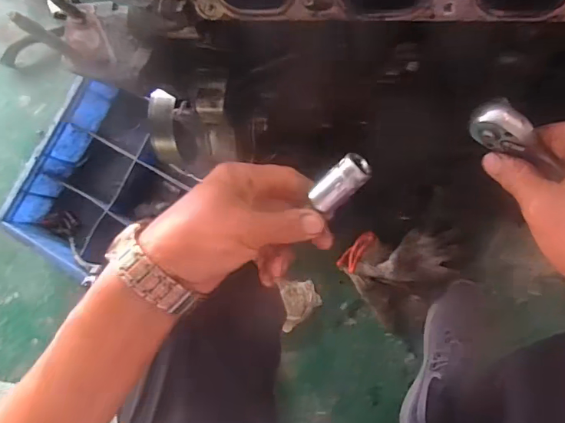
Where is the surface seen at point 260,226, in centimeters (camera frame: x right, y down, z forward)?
(-1.3, 0.9, 28.0)

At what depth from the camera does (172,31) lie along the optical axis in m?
0.331

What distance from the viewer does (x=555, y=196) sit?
268 millimetres

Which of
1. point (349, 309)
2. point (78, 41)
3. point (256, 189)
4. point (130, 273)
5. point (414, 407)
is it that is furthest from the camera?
point (349, 309)

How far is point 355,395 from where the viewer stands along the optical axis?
2.378 feet

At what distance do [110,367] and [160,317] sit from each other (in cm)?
3.9

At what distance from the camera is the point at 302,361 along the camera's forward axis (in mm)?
749

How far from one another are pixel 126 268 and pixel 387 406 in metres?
0.594

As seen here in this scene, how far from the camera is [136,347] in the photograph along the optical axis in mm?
280

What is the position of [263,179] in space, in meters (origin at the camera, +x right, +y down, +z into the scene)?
(-0.012, -0.021, 0.298)

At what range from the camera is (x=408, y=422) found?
0.671 metres

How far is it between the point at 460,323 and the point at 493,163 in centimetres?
47.9

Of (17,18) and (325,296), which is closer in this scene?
(17,18)

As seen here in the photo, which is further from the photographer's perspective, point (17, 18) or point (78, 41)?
point (78, 41)

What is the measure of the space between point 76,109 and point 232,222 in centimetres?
67.2

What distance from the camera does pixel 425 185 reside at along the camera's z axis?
660 mm

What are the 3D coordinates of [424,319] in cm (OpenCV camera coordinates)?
(24.1, 18.4, 73.1)

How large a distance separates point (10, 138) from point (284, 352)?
71.0 centimetres

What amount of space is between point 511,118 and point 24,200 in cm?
80.4

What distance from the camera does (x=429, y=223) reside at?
2.197ft

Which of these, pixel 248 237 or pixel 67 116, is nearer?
pixel 248 237

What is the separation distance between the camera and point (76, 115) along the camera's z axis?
0.823m

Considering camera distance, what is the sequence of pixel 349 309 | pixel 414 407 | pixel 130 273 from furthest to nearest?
pixel 349 309 → pixel 414 407 → pixel 130 273
